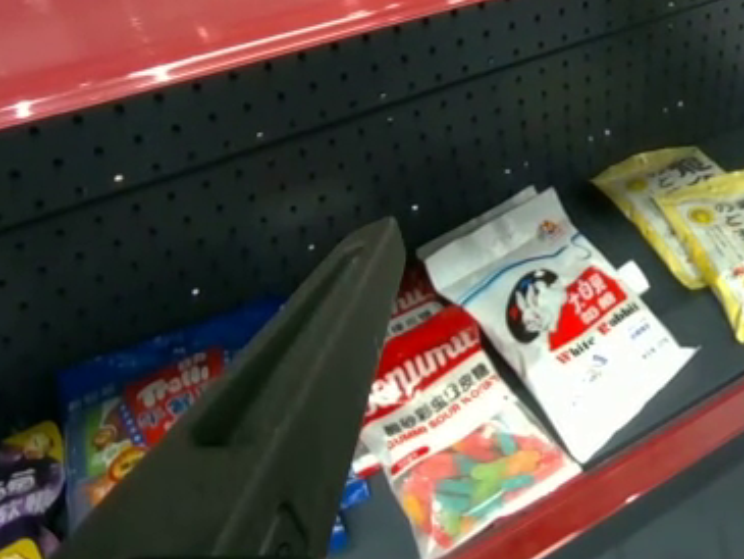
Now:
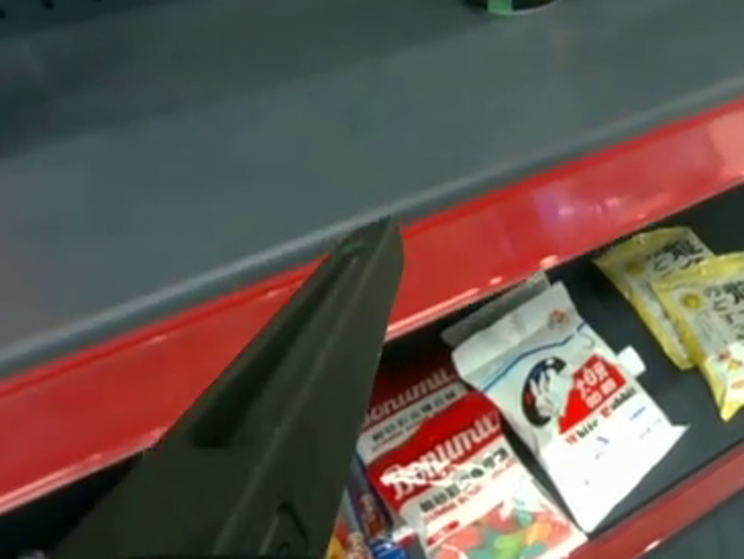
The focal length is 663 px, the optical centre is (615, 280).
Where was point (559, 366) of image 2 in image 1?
[550, 278]
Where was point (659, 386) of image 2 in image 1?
[665, 305]
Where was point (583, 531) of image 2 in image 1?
[577, 461]
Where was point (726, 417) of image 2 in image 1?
[742, 338]
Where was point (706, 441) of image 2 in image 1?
[719, 365]
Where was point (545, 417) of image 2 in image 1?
[532, 332]
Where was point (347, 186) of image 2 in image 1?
out of view
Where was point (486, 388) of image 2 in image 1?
[464, 301]
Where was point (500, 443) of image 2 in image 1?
[479, 359]
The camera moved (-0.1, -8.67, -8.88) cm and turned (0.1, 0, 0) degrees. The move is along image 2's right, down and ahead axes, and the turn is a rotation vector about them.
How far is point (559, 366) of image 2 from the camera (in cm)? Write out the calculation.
Same point in image 1: (550, 278)
Lens distortion: small
With the camera's turn undone = (550, 278) rotated by (-0.1, 0, 0) degrees = (550, 279)
Parallax in y = 279 - 366 = -87 px
Pixels from centre = 279 - 280 = -1 px
Depth = (focal length · move down - pixels from centre · move ahead) / parallax = (663 · (-8.67) - (-1) · (-8.88)) / (-87) = (-5748.21 - 8.88) / (-87) = -5757.09 / (-87) = 66.2 cm
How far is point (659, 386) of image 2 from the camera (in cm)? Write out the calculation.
Same point in image 1: (665, 305)
Lens distortion: small
With the camera's turn undone = (665, 305) rotated by (-0.1, 0, 0) degrees = (665, 306)
Parallax in y = 306 - 386 = -80 px
Pixels from centre = 306 - 280 = 26 px
Depth = (focal length · move down - pixels from centre · move ahead) / parallax = (663 · (-8.67) - 26 · (-8.88)) / (-80) = (-5748.21 - (-230.88)) / (-80) = -5517.33 / (-80) = 69.0 cm
